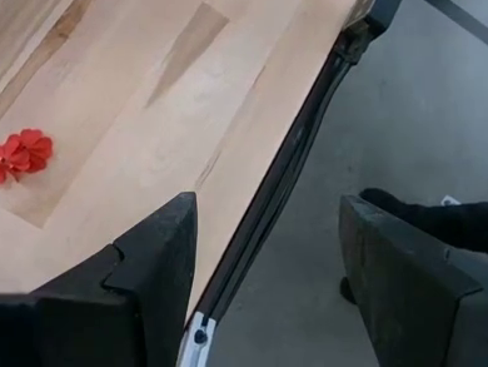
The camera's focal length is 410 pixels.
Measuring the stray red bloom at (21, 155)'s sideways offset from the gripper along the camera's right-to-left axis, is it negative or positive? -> Positive.
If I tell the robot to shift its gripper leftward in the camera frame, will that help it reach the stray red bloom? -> Yes.
